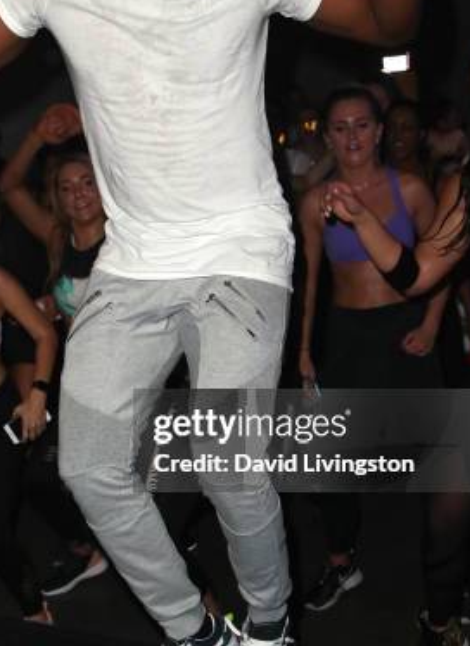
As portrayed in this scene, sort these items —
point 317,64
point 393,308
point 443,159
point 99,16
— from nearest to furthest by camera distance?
point 99,16
point 393,308
point 443,159
point 317,64

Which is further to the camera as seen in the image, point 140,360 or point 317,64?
point 317,64

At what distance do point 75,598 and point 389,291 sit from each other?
1699mm

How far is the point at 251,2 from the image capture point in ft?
8.42

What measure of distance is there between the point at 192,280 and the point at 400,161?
4.33 m

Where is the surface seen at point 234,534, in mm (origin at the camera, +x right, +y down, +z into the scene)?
(-3, 463, 2748)

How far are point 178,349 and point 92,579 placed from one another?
2.41m

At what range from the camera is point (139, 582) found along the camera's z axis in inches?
111

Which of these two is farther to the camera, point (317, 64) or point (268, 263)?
point (317, 64)

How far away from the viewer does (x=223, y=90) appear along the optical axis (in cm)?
259

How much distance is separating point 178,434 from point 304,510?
7.31 feet

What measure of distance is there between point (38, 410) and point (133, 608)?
0.95 meters

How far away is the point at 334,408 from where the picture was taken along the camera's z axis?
4.69m

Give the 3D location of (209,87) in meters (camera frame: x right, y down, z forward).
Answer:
(-0.05, -0.49, 2.57)

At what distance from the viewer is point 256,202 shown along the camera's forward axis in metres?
2.68

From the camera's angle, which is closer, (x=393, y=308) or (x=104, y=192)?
(x=104, y=192)

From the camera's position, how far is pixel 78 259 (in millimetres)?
4812

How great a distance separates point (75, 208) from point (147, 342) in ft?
7.03

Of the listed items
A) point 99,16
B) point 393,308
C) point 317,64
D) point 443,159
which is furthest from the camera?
point 317,64

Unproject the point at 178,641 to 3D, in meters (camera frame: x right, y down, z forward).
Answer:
(-0.13, 0.74, 2.91)

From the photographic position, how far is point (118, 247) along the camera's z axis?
9.02 feet

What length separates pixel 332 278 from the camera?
5234 millimetres

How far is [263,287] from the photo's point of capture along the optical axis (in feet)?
8.79
